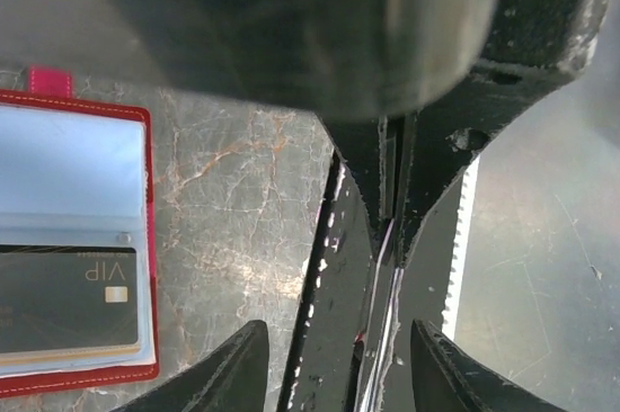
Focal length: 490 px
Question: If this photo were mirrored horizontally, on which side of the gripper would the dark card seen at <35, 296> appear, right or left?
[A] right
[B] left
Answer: A

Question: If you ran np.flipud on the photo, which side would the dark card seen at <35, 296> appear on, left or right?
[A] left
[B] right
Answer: A

